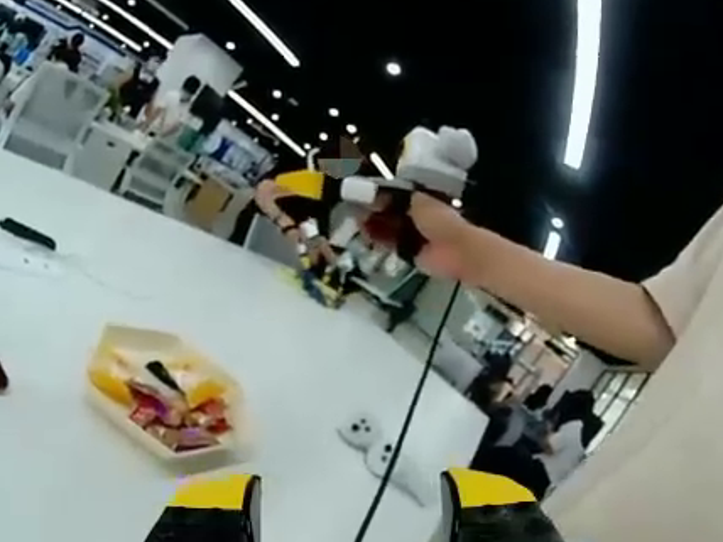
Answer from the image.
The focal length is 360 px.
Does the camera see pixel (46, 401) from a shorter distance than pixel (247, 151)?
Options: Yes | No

Yes

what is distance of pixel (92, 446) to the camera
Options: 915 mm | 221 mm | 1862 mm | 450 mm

221 mm

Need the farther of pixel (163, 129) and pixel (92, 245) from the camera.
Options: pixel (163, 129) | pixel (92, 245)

pixel (163, 129)

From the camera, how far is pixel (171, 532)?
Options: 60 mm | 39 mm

60 mm

